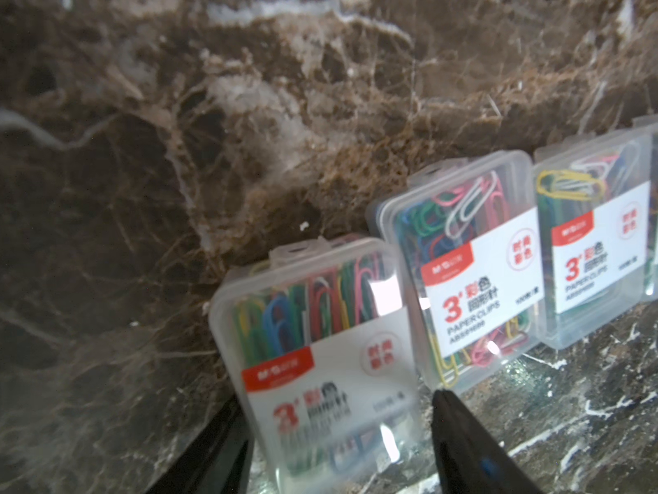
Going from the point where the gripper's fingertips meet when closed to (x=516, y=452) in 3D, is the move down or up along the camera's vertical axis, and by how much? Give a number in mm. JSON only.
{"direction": "down", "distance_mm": 59}

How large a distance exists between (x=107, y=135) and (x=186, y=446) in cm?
9.7

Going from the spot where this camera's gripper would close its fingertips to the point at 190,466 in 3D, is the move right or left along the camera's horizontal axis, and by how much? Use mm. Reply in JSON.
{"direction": "left", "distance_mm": 36}

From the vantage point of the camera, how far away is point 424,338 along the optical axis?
85mm

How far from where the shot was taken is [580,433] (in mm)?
165

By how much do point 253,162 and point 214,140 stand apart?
0.012m

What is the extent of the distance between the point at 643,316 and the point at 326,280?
0.206 metres

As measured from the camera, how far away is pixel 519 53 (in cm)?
9.9

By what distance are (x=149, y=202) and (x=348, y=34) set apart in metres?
0.075

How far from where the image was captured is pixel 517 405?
14.3 cm

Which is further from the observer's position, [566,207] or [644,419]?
[644,419]

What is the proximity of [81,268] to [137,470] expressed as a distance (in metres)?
0.068

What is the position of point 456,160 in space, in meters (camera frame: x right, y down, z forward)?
(0.048, -0.030, 0.101)

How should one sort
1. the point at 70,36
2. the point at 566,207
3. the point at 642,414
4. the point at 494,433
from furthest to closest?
the point at 642,414, the point at 494,433, the point at 566,207, the point at 70,36

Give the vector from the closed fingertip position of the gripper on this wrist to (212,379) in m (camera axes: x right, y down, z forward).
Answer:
(-0.045, -0.008, 0.002)

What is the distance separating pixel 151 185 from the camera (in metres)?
0.080

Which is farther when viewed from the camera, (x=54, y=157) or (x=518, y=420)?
(x=518, y=420)

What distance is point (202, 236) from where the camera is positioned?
0.284 ft

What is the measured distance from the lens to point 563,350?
0.471 ft

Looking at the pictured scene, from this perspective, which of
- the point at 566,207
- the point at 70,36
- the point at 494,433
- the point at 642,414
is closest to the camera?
the point at 70,36

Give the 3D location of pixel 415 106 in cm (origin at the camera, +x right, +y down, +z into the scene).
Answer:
(3.0, -4.5, 9.4)

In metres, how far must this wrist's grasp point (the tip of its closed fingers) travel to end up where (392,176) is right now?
0.076

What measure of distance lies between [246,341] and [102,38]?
79mm

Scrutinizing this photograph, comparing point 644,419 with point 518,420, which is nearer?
point 518,420

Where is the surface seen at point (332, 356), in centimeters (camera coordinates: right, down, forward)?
(0.1, 2.9, 7.8)

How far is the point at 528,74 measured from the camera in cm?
10.2

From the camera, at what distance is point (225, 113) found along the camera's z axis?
0.081 metres
